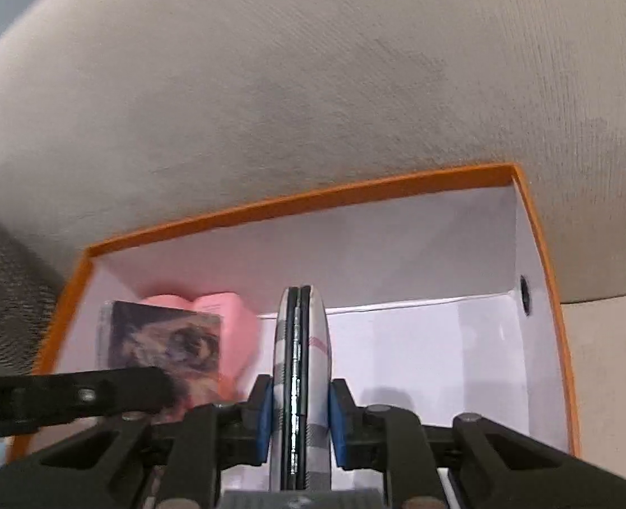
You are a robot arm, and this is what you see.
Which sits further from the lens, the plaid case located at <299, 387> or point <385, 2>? point <385, 2>
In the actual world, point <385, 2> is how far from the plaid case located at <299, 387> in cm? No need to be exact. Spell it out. nineteen centimetres
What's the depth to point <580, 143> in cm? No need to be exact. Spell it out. twenty centimetres
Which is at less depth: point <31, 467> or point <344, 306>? point <31, 467>
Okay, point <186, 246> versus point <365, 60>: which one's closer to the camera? point <365, 60>
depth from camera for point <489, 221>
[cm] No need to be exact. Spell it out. twenty-three centimetres
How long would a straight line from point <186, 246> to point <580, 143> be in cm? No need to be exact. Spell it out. twenty-seven centimetres
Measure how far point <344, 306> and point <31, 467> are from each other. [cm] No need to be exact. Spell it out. twenty-six centimetres
